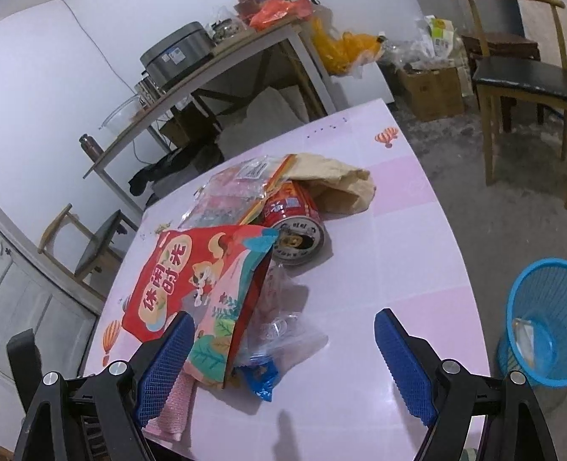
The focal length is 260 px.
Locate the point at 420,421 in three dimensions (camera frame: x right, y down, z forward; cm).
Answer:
(8.9, 12.1, 11.6)

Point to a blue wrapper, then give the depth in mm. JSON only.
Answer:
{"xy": [262, 377], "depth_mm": 182}

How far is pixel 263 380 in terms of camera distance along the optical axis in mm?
181

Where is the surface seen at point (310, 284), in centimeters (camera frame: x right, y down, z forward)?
(2.6, 5.2, 24.4)

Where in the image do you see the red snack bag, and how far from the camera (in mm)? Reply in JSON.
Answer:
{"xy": [190, 290], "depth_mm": 221}

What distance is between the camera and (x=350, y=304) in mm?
209

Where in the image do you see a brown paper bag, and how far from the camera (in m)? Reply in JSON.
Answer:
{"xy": [338, 185], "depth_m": 0.273}

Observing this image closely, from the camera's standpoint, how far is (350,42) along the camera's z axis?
1.28 m

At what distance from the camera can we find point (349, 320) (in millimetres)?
198

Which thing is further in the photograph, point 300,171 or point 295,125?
point 295,125

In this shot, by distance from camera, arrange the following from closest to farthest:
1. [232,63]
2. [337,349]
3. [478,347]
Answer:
[478,347]
[337,349]
[232,63]

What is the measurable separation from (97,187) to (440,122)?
2.19 meters

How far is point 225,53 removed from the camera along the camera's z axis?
2.156 feet

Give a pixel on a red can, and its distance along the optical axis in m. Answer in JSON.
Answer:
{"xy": [293, 227], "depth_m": 0.239}

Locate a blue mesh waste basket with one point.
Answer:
[553, 324]

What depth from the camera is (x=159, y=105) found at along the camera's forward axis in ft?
2.62

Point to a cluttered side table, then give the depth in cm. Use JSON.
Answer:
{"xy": [211, 71], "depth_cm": 71.5}

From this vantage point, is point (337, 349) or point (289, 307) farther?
point (289, 307)

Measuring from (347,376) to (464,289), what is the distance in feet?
0.37

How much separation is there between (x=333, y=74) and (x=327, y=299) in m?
1.56

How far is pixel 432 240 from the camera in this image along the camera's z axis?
209 mm

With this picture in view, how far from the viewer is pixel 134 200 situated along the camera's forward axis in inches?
64.66

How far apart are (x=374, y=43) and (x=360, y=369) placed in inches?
74.40
